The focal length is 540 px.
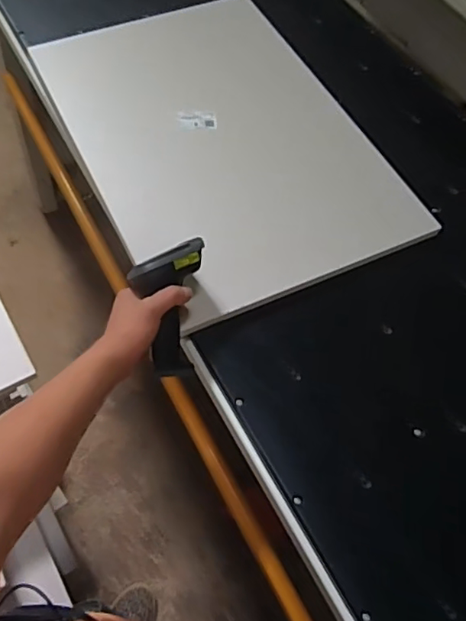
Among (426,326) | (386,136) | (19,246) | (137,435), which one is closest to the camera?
(426,326)

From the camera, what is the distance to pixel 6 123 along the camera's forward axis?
6.678ft

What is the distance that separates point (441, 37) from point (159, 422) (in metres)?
1.213

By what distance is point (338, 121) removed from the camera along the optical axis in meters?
0.884

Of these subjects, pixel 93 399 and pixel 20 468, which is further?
pixel 93 399

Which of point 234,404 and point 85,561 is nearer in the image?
point 234,404

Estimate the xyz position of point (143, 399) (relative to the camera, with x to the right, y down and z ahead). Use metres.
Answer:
(-0.273, 0.263, 1.586)

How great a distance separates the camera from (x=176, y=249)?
63.7cm

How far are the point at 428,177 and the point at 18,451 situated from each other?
729 millimetres

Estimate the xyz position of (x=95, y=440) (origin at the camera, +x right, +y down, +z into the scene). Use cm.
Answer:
(-40.4, 37.7, 154.1)

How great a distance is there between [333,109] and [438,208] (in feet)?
0.732

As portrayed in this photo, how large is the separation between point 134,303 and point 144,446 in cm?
103.1

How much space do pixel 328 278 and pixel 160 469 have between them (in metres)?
1.002

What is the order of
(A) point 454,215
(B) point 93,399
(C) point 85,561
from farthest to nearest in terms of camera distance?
(C) point 85,561
(A) point 454,215
(B) point 93,399

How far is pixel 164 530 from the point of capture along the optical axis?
1.466 m

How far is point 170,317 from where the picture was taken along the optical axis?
0.641 metres

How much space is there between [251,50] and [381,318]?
493 millimetres

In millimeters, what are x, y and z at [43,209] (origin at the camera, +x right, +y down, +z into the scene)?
(-693, -364, 1894)

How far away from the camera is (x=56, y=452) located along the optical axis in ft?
1.571

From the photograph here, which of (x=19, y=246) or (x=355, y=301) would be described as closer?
(x=355, y=301)

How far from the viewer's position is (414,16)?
4.446 feet

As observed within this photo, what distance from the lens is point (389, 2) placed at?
1.367m

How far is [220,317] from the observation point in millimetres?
690
